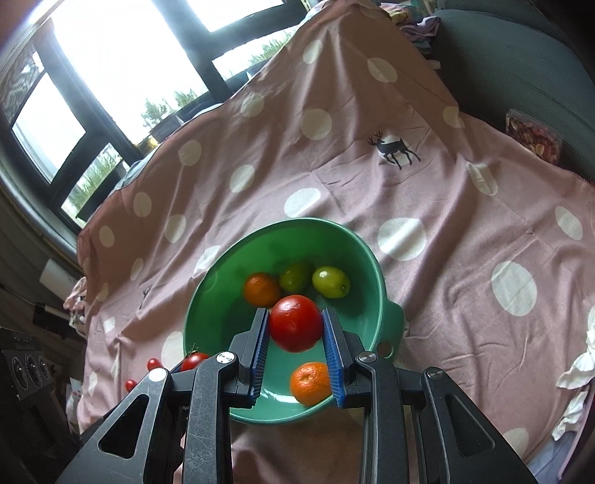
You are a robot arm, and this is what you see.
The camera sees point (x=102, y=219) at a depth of 52 cm.
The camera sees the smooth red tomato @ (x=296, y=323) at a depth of 11 cm.
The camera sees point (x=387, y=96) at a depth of 34 cm.
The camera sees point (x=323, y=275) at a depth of 24 cm.
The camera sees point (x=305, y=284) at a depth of 27 cm.
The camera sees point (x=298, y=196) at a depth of 40 cm.
